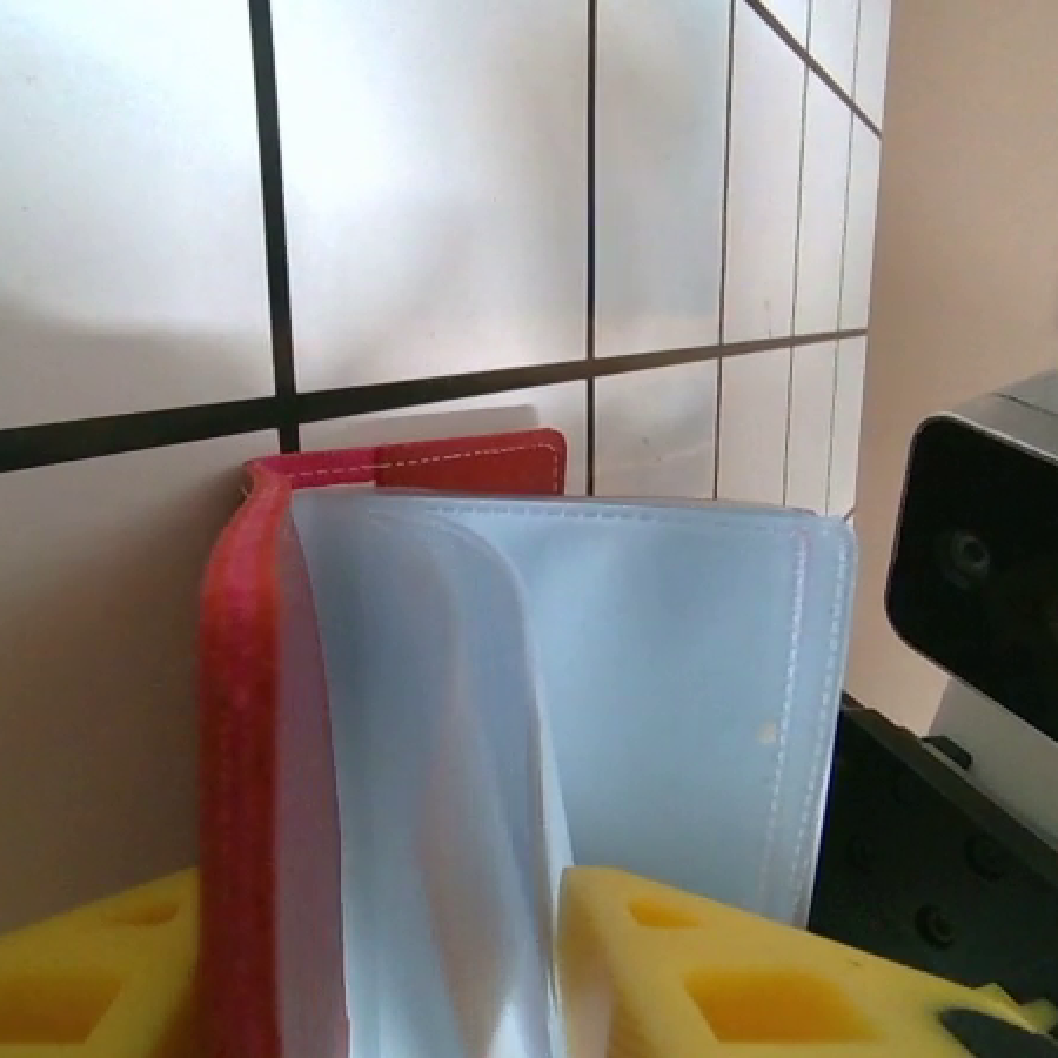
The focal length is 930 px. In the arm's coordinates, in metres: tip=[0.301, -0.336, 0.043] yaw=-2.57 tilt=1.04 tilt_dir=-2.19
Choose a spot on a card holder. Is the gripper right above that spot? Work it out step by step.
Card holder: at (245, 777)
Where the gripper would land: (368, 896)
Offset right in the image ≈ -0.025 m
Offset up in the image ≈ 0.022 m
Image right, in the arm's axes = (cos(yaw), sin(yaw)) = (cos(-2.57), sin(-2.57)) = (-0.841, -0.541)
Image up, in the arm's axes = (-sin(yaw), cos(yaw)) = (0.541, -0.841)
Move = offset right × image right + offset up × image up = -0.025 × (-0.841, -0.541) + 0.022 × (0.541, -0.841) = (0.033, -0.005) m
New position = tip + move = (0.301, -0.336) + (0.033, -0.005) = (0.334, -0.341) m
Length of the move = √(0.033² + (-0.005)²) = 0.033 m
Lined up (within 0.02 m)? 0.033 ≥ 0.02, so no
